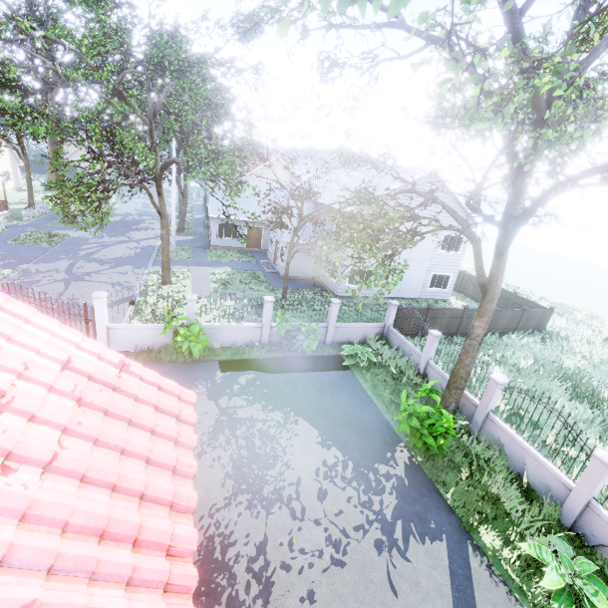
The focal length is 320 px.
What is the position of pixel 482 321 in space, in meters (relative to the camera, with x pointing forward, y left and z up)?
(10.63, -6.00, -0.58)

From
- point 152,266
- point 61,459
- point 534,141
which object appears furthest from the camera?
point 152,266

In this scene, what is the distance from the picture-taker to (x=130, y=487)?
4080mm

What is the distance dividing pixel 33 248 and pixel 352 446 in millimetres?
26103

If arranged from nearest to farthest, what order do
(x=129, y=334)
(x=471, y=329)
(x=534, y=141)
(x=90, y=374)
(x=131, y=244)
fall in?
(x=90, y=374)
(x=534, y=141)
(x=471, y=329)
(x=129, y=334)
(x=131, y=244)

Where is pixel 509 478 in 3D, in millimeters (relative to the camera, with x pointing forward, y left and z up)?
(9859, -6351, -5393)

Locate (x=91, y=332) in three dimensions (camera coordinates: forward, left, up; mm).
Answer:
(14376, 9486, -1264)

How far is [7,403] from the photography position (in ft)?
12.4

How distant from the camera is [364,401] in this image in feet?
41.7

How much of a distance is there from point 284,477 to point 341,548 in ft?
7.30

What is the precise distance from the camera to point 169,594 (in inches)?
140

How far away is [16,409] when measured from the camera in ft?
12.5

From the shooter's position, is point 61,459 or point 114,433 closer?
point 61,459

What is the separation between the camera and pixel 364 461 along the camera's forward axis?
995 cm

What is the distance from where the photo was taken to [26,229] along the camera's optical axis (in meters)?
27.0

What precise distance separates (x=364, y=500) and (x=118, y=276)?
19.6 meters

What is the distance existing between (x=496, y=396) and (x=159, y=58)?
1728 cm

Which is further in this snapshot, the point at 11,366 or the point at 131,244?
the point at 131,244

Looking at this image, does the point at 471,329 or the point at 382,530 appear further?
the point at 471,329

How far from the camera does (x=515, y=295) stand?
23.4 meters

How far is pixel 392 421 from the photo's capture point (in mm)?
11950

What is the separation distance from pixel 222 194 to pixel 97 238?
11.6 meters

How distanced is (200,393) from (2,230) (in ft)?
85.9
